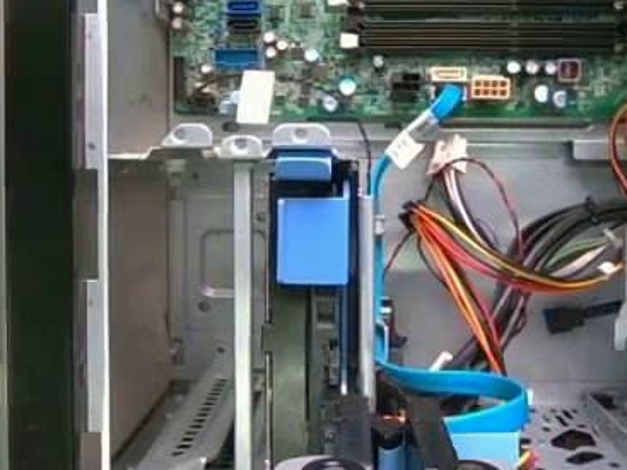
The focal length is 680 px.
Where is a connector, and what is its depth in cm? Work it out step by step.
Location: (486, 89)
Endpoints: (468, 88), (511, 88)
Apparent span = 511 - 468 = 43 px
Real span ≈ 2.1 cm
Distance = focal length * real span / apparent span = 680 * 2.1 / 43 = 33.2 cm
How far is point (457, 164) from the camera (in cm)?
33.5
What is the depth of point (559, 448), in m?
0.30
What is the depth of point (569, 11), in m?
0.34
